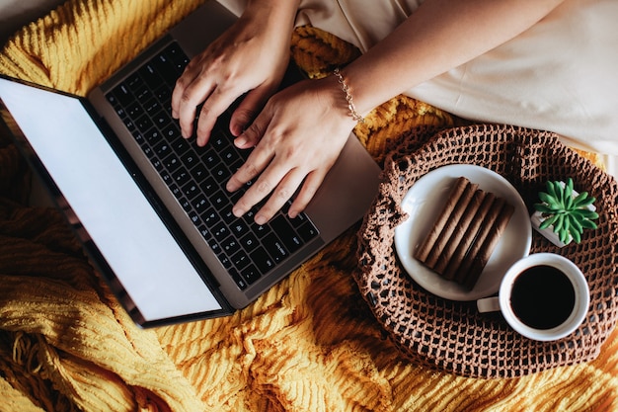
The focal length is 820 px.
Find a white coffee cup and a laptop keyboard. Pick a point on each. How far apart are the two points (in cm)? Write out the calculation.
White coffee cup: at (541, 296), depth ≈ 86.1 cm
Laptop keyboard: at (204, 175), depth ≈ 93.3 cm
Difference across the image ≈ 38.7 cm
Depth difference = 93.3 - 86.1 = 7.2 cm
Total distance = √(difference across the image² + depth difference²) = √(38.7² + 7.2²) = 39.4 cm
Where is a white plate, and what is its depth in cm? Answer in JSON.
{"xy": [429, 209], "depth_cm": 91.4}
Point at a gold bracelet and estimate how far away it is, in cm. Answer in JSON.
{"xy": [348, 97], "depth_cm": 90.3}
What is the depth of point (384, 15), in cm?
93.4
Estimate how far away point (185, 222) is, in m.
0.925
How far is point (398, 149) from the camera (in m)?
0.926
